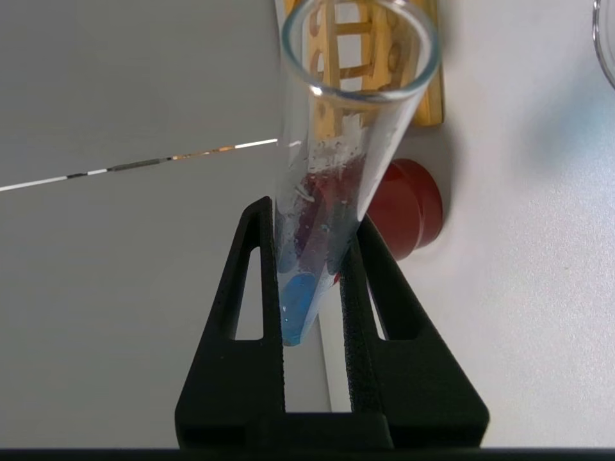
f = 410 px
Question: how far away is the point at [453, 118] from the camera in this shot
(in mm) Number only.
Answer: 278

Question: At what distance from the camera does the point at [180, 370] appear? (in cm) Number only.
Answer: 46.2

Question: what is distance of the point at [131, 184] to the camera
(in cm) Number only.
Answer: 40.3

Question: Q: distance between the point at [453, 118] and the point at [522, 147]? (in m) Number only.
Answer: 0.051

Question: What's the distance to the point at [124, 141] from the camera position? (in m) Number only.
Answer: 0.393

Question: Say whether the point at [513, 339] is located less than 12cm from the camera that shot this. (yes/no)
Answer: No

